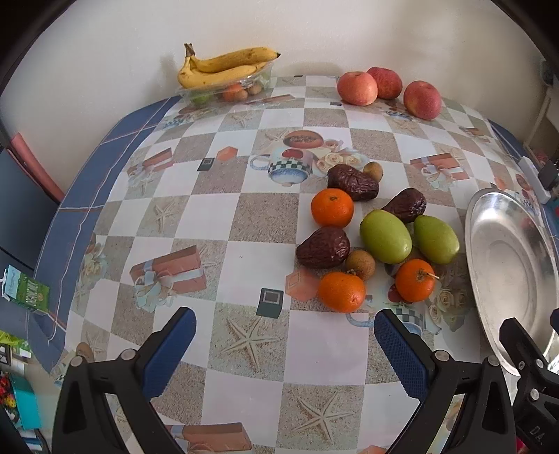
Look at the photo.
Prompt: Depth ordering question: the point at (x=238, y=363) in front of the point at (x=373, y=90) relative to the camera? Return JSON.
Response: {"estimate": true}

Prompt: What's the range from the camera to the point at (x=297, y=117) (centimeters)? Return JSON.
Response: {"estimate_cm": 28.6}

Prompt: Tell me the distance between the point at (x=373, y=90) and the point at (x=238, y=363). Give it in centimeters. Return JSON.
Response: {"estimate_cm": 41.8}

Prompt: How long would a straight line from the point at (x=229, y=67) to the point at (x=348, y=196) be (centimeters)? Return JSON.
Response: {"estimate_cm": 36.7}

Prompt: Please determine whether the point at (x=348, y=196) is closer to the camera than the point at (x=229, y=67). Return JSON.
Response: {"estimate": true}

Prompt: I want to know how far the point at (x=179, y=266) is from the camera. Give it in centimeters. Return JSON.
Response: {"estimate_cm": 19.9}

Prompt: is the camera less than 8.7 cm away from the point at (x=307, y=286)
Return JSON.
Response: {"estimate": false}

